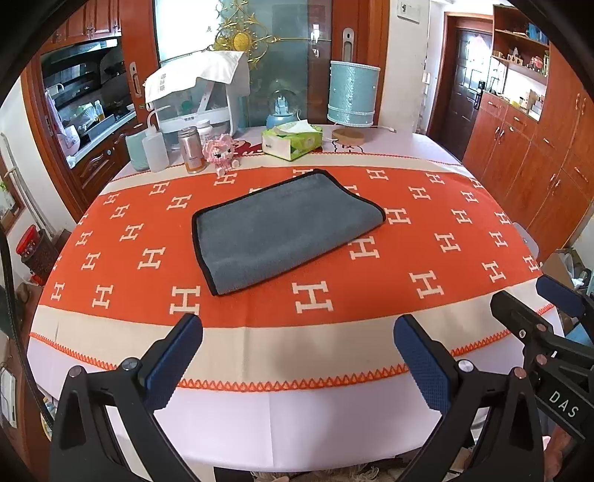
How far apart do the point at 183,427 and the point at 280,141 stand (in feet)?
1.851

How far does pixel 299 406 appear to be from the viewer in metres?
0.202

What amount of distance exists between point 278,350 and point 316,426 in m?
0.099

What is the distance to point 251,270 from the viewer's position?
290mm

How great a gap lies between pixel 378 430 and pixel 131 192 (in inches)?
26.94

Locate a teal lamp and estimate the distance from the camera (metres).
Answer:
(353, 95), 0.475 metres

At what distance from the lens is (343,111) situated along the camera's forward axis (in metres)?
0.510

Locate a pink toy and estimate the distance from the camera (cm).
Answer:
(221, 150), 45.5 cm

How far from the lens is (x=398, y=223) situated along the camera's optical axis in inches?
14.99

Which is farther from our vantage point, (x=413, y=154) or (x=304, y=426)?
(x=413, y=154)

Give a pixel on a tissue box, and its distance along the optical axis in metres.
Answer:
[291,141], 0.480 metres

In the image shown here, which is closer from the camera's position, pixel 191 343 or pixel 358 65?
pixel 191 343

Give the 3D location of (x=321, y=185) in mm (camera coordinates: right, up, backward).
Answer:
(50, 128, -430)

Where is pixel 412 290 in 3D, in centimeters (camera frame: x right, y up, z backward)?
(16.6, -5.5, -29.2)

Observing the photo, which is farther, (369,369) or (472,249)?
(472,249)

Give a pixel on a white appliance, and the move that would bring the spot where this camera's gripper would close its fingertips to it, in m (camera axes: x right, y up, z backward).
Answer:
(201,96), offset (-0.277, 0.489, -0.385)

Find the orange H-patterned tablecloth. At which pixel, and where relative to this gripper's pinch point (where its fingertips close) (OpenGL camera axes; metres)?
(408, 267), offset (0.173, 0.010, -0.188)

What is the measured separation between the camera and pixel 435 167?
0.539 metres

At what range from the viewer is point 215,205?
39.0 cm

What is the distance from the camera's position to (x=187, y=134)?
1.407 feet

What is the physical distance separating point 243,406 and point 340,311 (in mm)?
164

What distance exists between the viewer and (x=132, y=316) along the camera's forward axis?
0.261 metres
